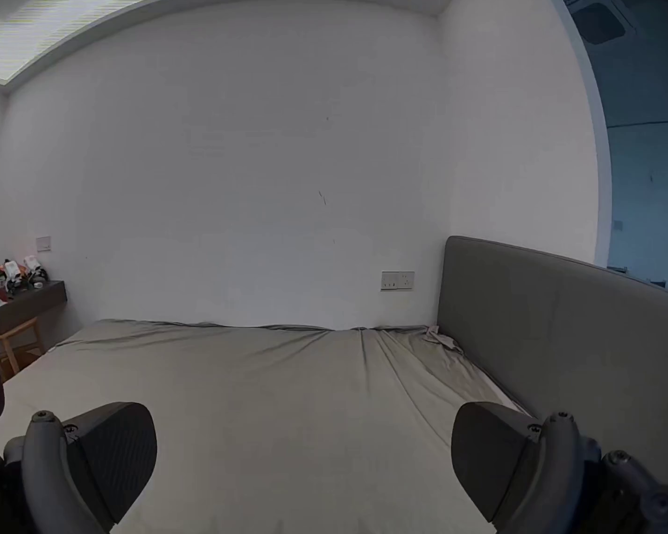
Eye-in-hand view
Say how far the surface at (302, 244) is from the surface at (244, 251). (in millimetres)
283 millimetres.
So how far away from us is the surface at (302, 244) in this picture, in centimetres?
125.5 centimetres.
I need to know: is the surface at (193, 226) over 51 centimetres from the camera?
Yep.
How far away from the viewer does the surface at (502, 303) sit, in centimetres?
87.6 centimetres.
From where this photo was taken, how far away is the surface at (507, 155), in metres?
0.883 metres.
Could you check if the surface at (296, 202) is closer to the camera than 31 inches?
Nope.
